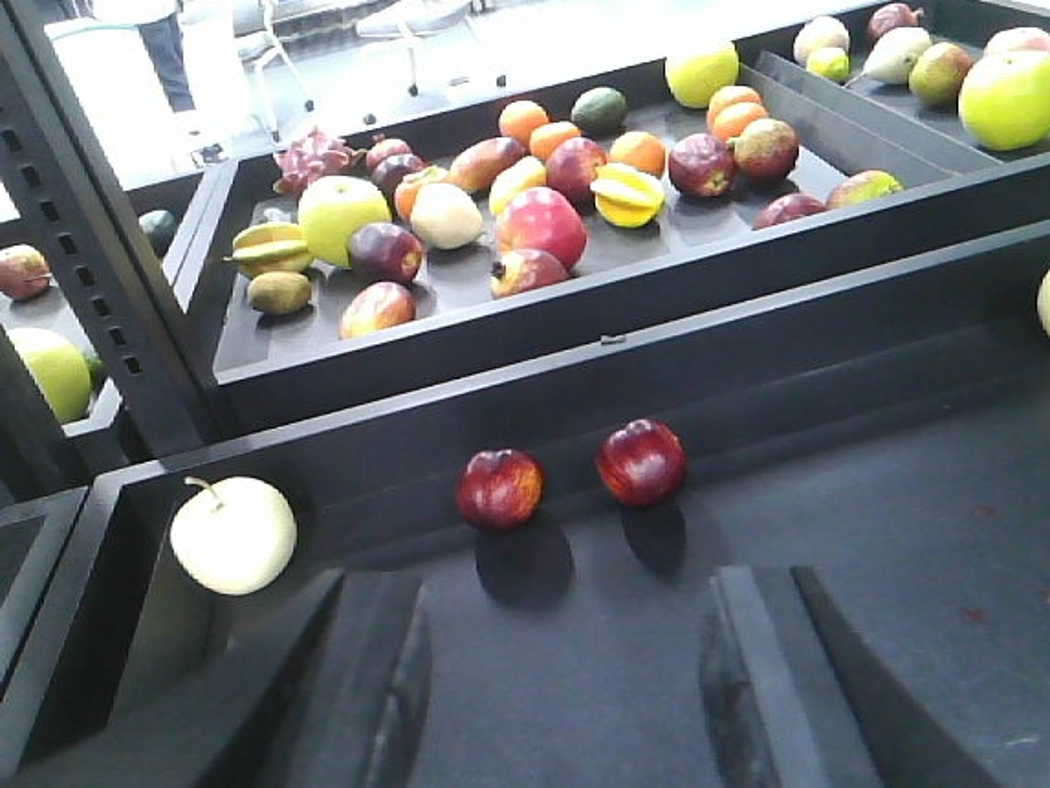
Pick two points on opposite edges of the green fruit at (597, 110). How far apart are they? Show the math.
Physical span ≈ 8.4 cm
Endpoints: (572, 110), (627, 110)
Apparent span = 627 − 572 = 55 px
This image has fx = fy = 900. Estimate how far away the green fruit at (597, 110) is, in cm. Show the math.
Depth = focal length × physical span / apparent span = 900 × 8.4 / 55 = 137.5 cm
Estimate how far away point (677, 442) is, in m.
0.662
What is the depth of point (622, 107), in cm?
139.1
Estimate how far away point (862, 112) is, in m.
1.169
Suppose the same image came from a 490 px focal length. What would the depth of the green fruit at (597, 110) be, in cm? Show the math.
Depth = focal length × physical span / apparent span = 490 × 8.4 / 55 = 74.8 cm
